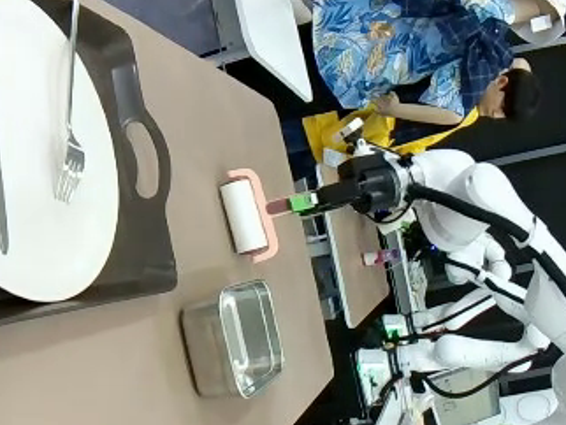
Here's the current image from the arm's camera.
The scene depth at the point at <331, 394> is 220.8 centimeters.
The distance from the camera to the point at <429, 116> is 190.2 centimeters.
By my estimate, the point at <220, 167> is 93.2 centimeters from the camera.
Taking the point at <113, 244> as the reference, the point at <195, 13> is farther away by 275.0 centimeters.
The distance between the lens and the point at <7, 183> is 44.6 centimeters.
The range from the camera to the point at <97, 346> is 52.8 centimeters.
